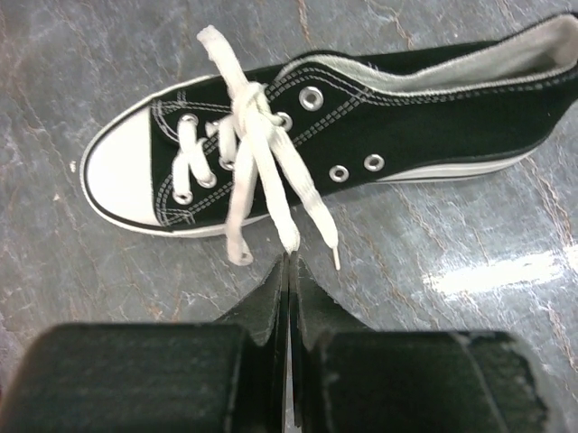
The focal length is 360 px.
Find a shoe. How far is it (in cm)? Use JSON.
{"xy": [344, 122], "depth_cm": 15.6}
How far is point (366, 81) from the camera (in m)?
0.151
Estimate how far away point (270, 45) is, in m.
0.216
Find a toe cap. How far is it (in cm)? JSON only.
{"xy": [117, 169], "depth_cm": 19.7}
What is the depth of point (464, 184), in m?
0.194
